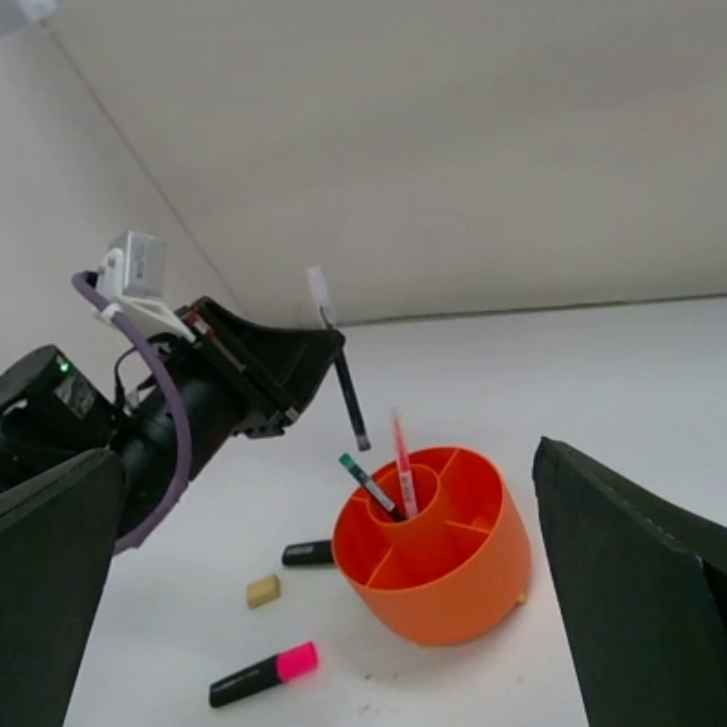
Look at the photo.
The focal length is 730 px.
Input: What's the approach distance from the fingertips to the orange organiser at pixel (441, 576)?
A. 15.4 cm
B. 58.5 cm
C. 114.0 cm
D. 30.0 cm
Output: A
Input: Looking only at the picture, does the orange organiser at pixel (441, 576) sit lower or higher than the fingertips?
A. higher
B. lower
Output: B
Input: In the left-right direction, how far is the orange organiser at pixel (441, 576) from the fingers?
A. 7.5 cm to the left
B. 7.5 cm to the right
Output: B
